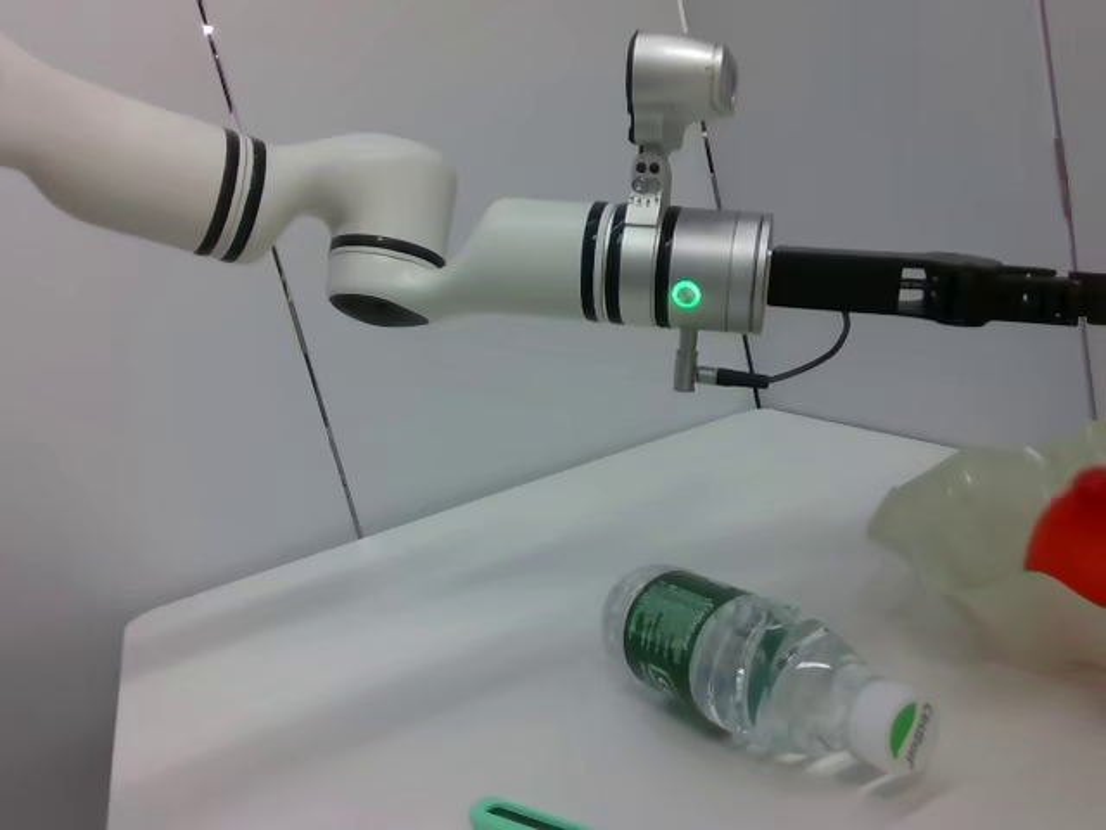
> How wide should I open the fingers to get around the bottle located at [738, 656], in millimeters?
It's about 61 millimeters across.
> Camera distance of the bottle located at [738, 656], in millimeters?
The bottle located at [738, 656] sits about 436 millimeters away.
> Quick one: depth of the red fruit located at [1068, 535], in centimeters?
46.7 centimeters.
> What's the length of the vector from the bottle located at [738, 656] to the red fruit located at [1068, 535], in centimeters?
16.0 centimeters
